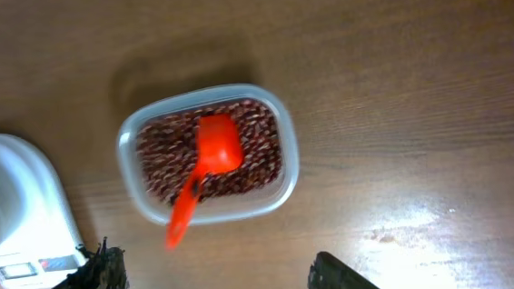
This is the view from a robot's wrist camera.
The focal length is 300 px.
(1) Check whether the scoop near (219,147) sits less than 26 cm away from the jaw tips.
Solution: Yes.
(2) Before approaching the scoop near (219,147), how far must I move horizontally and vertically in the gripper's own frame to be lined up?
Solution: 0.3 cm to the left / 3.5 cm down.
